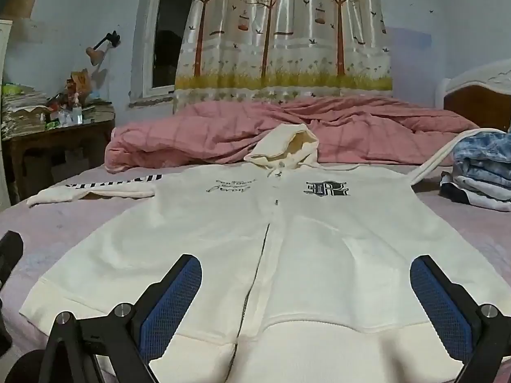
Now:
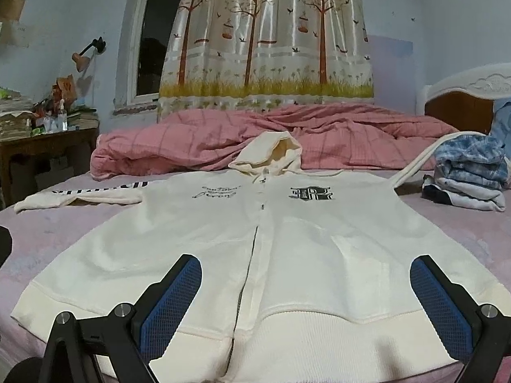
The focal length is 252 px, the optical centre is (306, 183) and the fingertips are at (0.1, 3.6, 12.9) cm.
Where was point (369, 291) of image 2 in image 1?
[378, 298]
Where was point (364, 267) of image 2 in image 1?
[375, 273]
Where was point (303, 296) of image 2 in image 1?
[309, 303]
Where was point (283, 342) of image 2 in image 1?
[286, 352]
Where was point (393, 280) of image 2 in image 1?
[403, 288]
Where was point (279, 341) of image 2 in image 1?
[281, 350]
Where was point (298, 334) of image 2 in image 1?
[302, 343]
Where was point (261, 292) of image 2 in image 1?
[267, 296]
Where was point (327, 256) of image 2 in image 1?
[337, 259]
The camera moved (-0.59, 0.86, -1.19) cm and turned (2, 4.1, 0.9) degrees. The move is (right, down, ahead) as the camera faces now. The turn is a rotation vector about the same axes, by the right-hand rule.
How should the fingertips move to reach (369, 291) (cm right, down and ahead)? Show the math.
Match in image 1: (378, 298)
Lens distortion: too large to triangulate
Depth by eye ≈ 21.3 cm
Right of the camera ≈ 5.9 cm
Down from the camera ≈ 10.0 cm
From the fingertips = (right, down, depth) - fingertips = (5.9, 10.0, 21.3) - (0.1, 3.6, 12.9) = (5.8, 6.4, 8.4) cm
Between the fingers? no
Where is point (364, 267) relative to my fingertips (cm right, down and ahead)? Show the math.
Match in image 1: (375, 273)
Lens distortion: too large to triangulate
Depth by eye ≈ 24.5 cm
Right of the camera ≈ 6.1 cm
Down from the camera ≈ 8.7 cm
From the fingertips = (right, down, depth) - fingertips = (6.1, 8.7, 24.5) - (0.1, 3.6, 12.9) = (6.0, 5.1, 11.6) cm
Between the fingers? no
